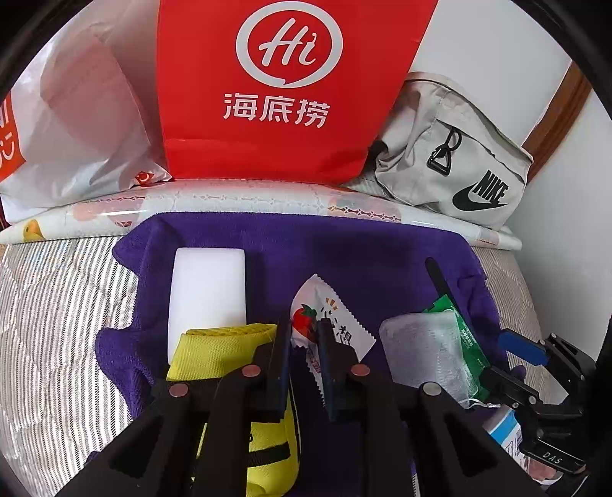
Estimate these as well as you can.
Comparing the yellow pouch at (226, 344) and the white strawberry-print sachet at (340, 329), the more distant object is the white strawberry-print sachet.
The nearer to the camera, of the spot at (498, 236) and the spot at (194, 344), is the spot at (194, 344).
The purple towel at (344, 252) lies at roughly 21.2 cm from the camera.
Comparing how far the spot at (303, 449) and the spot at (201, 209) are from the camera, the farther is the spot at (201, 209).
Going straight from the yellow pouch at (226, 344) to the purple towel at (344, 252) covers 14.3 cm.
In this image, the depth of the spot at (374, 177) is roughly 30.5 cm.
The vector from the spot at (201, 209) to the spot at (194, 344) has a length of 11.4 cm.
